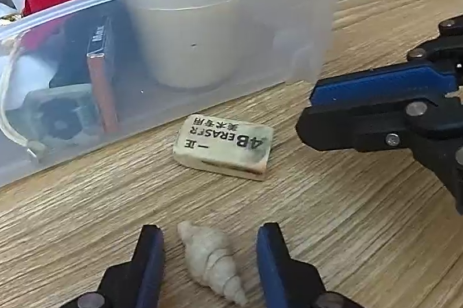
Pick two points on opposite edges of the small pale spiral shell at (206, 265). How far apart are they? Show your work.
True size ≈ 1.7 cm
Edges: (187, 271), (234, 258)
Size in the image = sqrt((234 - 187)^2 + (271 - 258)^2) = 49 px
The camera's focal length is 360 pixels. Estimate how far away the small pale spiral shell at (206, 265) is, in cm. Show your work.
Distance from the camera = focal length * true size / size in the image = 360 * 1.7 / 49 = 12.5 cm
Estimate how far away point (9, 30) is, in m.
0.10
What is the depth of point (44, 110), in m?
0.13
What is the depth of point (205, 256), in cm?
12.2
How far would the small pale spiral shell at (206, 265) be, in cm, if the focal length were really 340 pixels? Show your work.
Distance from the camera = focal length * true size / size in the image = 340 * 1.7 / 49 = 11.8 cm
